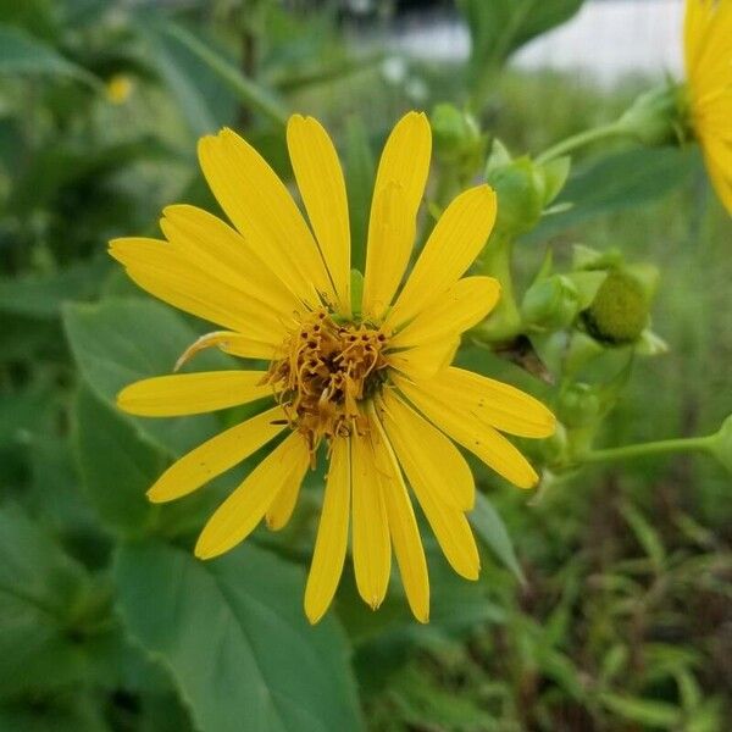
Quick one: depth of the large green leaf at <619, 184> in inches? Reply in plain English. The depth is 13.0 inches.
Straight-line distance, the yellow petal at <401, 527> to the green stem at <649, 449> in inches? Reply in plain English. Around 1.7 inches.
Give the depth of the green stem at <649, 449> relative to the camera. (in inches) Reply in plain English. 10.6 inches from the camera.
which of the point at <17, 459> and the yellow petal at <401, 527> does the camera see from farther away
Reply in plain English. That would be the point at <17, 459>.
Could you estimate how far the point at <522, 355> is from the camera in inches? Reply in plain English. Estimated at 10.6 inches.
